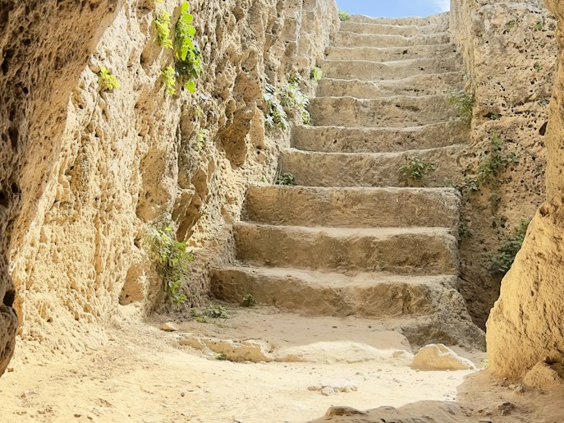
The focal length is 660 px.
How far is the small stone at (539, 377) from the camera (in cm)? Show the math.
Edge pixels: (522, 381), (562, 381)
Real size ~ 18.0 cm
Apparent size = 562 - 522 = 40 px
Distance = focal length * real size / apparent size = 660 * 18.0 / 40 = 297.0 cm
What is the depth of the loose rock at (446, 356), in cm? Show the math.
Edge pixels: (411, 363), (473, 363)
Real size ~ 37.6 cm
Apparent size = 473 - 411 = 62 px
Distance = focal length * real size / apparent size = 660 * 37.6 / 62 = 400.3 cm
